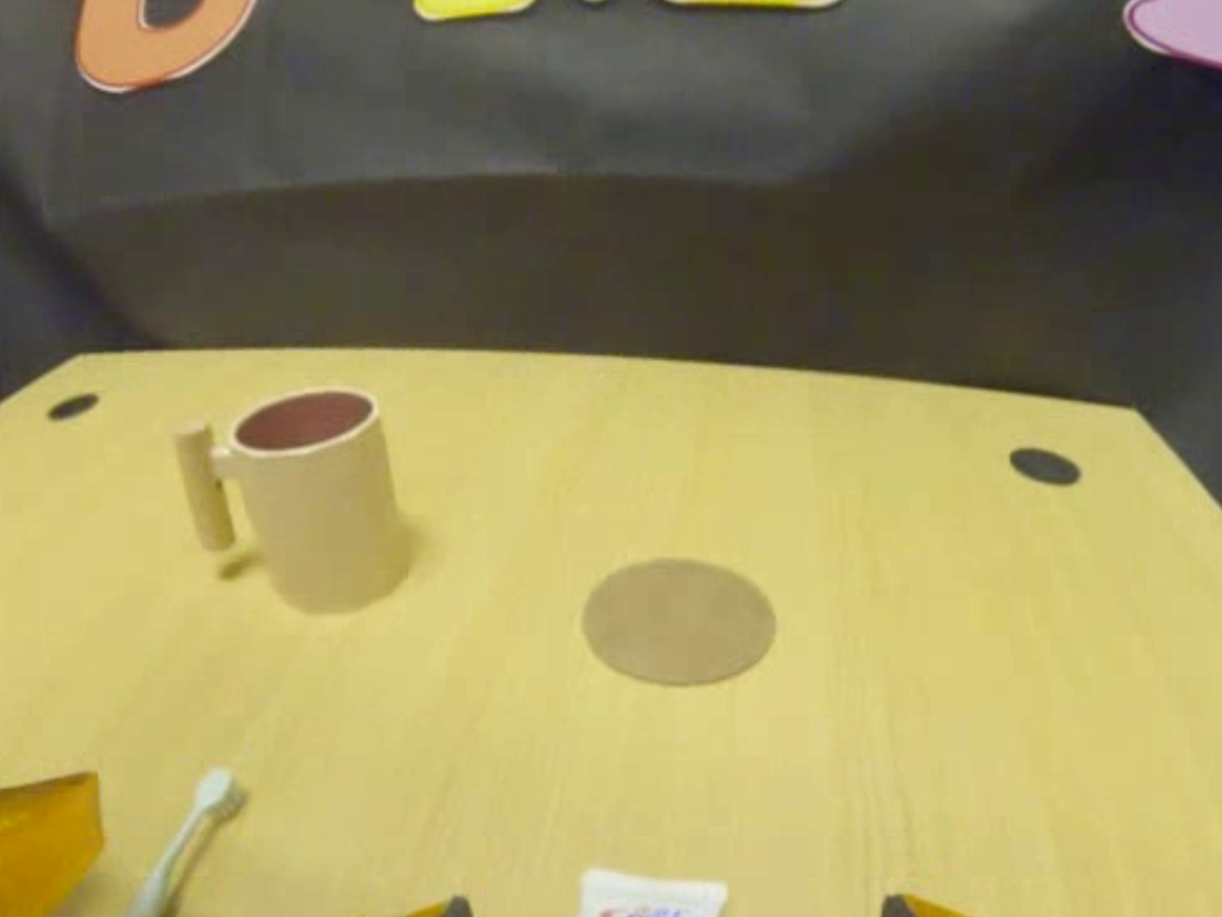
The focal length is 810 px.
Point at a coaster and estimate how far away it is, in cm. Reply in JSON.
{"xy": [681, 618], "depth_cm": 36.3}
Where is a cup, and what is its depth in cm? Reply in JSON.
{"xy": [301, 454], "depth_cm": 30.4}
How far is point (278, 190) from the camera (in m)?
0.563
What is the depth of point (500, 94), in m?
0.528
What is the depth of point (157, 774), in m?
0.260
